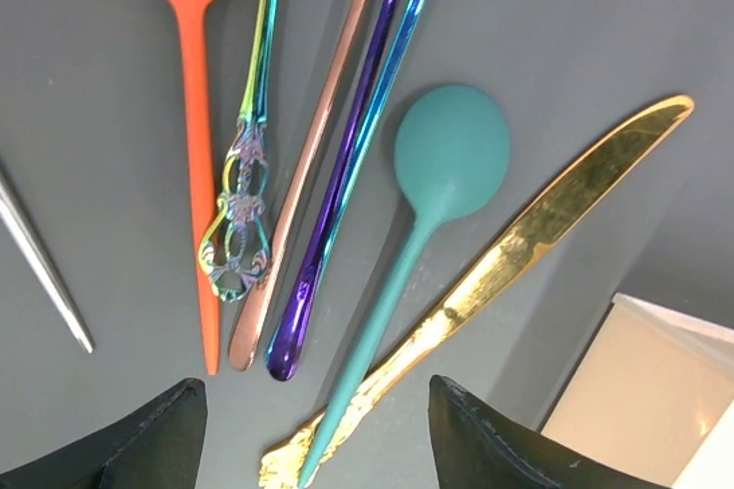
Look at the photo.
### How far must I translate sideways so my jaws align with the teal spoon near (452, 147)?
Right: 1.8 inches

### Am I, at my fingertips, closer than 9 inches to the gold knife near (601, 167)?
Yep

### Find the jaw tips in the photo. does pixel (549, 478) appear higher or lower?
Lower

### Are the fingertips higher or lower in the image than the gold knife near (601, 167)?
Lower

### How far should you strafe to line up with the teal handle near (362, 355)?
Right: 0.8 inches

